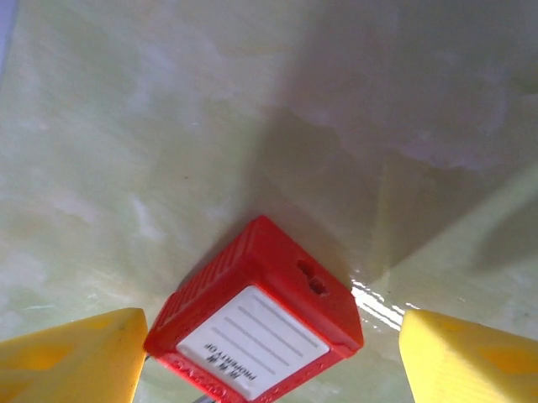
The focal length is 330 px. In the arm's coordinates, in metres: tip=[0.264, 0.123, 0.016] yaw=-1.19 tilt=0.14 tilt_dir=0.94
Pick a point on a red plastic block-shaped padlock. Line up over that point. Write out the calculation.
Red plastic block-shaped padlock: at (264, 319)
Going straight down, the gripper lands at: (272, 304)
Gap right in the picture ≈ -0.001 m
Gap up in the picture ≈ 0.008 m, after correcting for the viewing angle (in raw pixels, the point is below the landing spot)
Picture right, in the arm's axes = (cos(yaw), sin(yaw)) = (cos(-1.19), sin(-1.19)) = (0.372, -0.928)
Picture up, in the arm's axes = (-sin(yaw), cos(yaw)) = (0.928, 0.372)
Move = gap right × picture right + gap up × picture up = -0.001 × (0.372, -0.928) + 0.008 × (0.928, 0.372) = (0.007, 0.004) m
Goal = tip + move = (0.264, 0.123) + (0.007, 0.004) = (0.271, 0.127) m
Length of the move = √(0.007² + 0.004²) = 0.008 m
Already lined up (within 0.02 m)? 0.008 < 0.02, so yes
